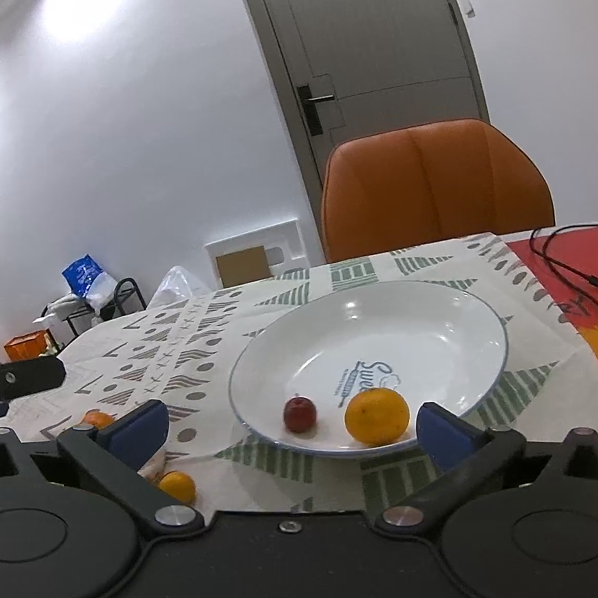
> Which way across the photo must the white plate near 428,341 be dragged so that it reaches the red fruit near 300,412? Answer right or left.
Left.
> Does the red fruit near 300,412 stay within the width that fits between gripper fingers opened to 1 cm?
Nope.
